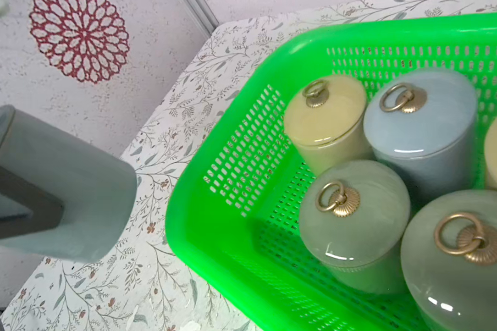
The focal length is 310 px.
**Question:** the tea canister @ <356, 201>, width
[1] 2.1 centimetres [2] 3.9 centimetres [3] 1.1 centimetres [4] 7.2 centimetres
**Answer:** 4

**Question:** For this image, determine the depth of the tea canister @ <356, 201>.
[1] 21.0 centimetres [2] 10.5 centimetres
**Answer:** 1

